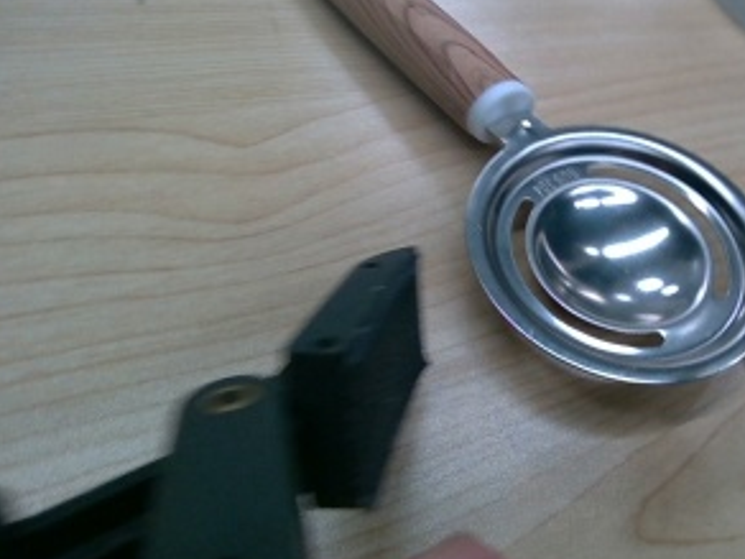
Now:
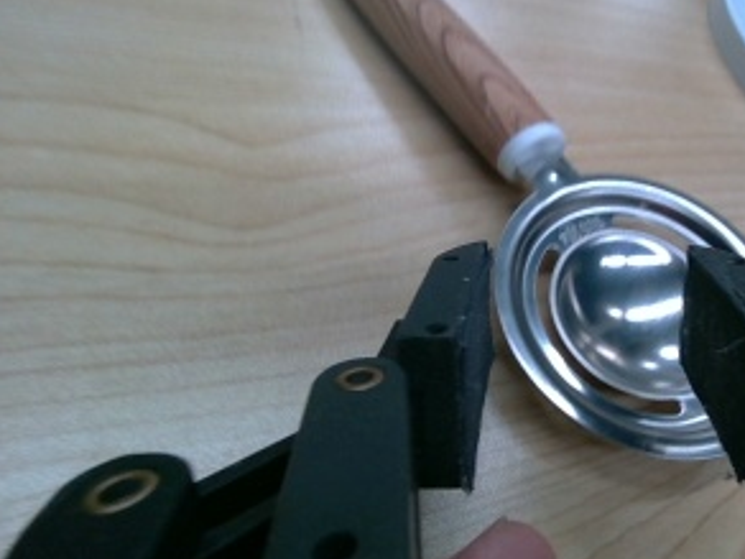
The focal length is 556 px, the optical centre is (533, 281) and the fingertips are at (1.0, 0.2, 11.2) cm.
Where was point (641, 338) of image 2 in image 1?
[618, 273]
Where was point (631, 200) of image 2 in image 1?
[604, 149]
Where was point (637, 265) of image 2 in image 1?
[612, 206]
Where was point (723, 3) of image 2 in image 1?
out of view
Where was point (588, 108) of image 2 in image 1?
[567, 60]
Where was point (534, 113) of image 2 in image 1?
[499, 72]
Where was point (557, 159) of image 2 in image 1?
[526, 115]
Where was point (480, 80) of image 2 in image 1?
[444, 48]
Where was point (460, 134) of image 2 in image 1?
[435, 104]
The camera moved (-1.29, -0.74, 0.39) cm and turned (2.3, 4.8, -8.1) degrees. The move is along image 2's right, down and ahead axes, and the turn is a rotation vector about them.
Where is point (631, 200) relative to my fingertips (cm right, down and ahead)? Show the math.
Same point in image 1: (604, 149)
Lens distortion: small
With the camera's turn undone = (604, 149) rotated by (-2.3, -4.8, 8.1) degrees = (573, 181)
Parallax in x = 573 - 631 = -58 px
Pixels from centre = 573 - 533 = 40 px
Depth = (focal length · move right - pixels from centre · move ahead) / parallax = (556 · (-1.29) - 40 · 0.39) / (-58) = (-717.24 - 15.6) / (-58) = -732.84 / (-58) = 12.6 cm
Right of the camera = (x - centre x) · depth / focal length = (631 - 533) · 12.6 / 556 = 2.2 cm
Down from the camera = (y - centre y) · depth / focal length = (200 - 281) · 12.6 / 556 = -1.8 cm
From the fingertips = (right, down, depth) - fingertips = (2.2, -1.8, 12.6) - (1.0, 0.2, 11.2) = (1.2, -2.0, 1.4) cm
Between the fingers? no
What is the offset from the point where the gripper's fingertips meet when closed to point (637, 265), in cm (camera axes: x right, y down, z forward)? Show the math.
Same point in image 1: (612, 206)
Lens distortion: small
With the camera's turn undone = (612, 206) rotated by (-2.3, -4.8, 8.1) degrees = (573, 238)
Parallax in x = 573 - 637 = -64 px
Pixels from centre = 573 - 533 = 40 px
Depth = (focal length · move right - pixels from centre · move ahead) / parallax = (556 · (-1.29) - 40 · 0.39) / (-64) = (-717.24 - 15.6) / (-64) = -732.84 / (-64) = 11.5 cm
Right of the camera = (x - centre x) · depth / focal length = (637 - 533) · 11.5 / 556 = 2.2 cm
Down from the camera = (y - centre y) · depth / focal length = (265 - 281) · 11.5 / 556 = -0.3 cm
From the fingertips = (right, down, depth) - fingertips = (2.2, -0.3, 11.5) - (1.0, 0.2, 11.2) = (1.2, -0.5, 0.3) cm
Between the fingers? yes
